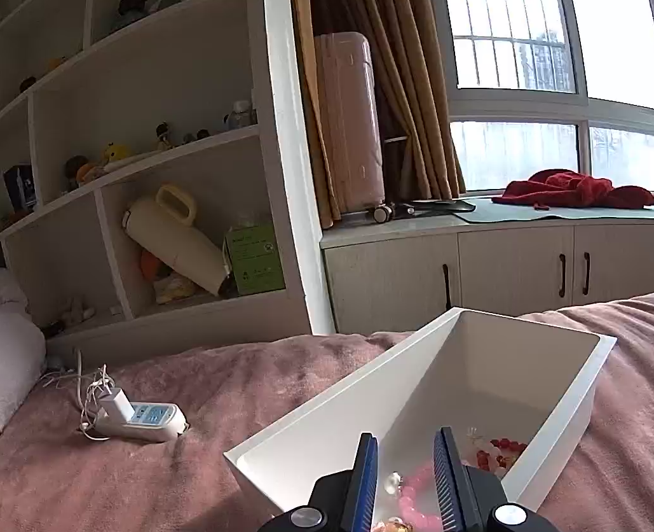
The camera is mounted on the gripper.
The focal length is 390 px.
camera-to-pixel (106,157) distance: 727 mm
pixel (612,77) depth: 1364 mm
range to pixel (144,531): 288 mm
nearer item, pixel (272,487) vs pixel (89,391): pixel (272,487)
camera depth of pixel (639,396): 305 mm
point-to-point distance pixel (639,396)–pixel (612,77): 1817 mm
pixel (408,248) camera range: 1011 mm
